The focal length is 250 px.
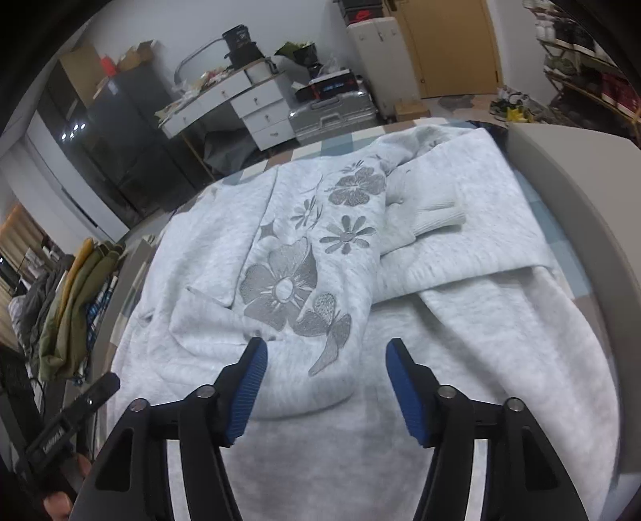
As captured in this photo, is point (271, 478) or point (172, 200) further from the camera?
point (172, 200)

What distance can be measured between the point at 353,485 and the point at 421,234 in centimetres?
20.7

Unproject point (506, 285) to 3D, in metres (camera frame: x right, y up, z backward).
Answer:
(0.145, -0.005, -0.165)

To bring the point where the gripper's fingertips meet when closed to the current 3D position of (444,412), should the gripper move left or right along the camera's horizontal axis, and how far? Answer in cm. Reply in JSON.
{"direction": "right", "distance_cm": 3.8}

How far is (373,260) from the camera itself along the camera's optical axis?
0.543 ft

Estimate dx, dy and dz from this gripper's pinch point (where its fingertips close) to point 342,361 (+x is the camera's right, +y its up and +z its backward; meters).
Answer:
(0.007, -0.012, -0.011)

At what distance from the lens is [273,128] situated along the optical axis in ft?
4.766

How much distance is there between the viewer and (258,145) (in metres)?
1.563

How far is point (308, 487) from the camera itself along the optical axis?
0.124m

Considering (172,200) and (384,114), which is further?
(172,200)

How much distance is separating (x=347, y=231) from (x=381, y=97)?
4.977 feet

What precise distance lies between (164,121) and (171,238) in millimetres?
1701

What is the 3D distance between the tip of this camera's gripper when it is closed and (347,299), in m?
0.038

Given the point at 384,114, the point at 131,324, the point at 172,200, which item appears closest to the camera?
the point at 131,324

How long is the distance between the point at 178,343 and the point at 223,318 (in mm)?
60

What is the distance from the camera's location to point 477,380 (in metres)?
0.131

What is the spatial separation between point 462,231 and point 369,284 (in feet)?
0.349

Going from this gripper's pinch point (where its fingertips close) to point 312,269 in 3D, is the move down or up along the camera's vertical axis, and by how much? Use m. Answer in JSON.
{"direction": "up", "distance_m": 0.044}

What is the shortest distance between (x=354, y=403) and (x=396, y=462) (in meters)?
0.052

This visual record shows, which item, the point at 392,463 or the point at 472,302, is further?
the point at 472,302

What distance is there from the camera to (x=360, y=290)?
156 mm

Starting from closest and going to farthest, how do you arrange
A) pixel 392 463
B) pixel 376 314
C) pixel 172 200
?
1. pixel 392 463
2. pixel 376 314
3. pixel 172 200

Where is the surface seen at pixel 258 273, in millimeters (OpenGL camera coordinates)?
(-72, 6, -248)

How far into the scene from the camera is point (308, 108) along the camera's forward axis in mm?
1160

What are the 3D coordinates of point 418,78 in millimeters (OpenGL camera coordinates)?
(712, 1578, -1393)

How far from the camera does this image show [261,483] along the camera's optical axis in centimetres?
13.1

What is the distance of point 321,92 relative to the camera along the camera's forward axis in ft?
3.579
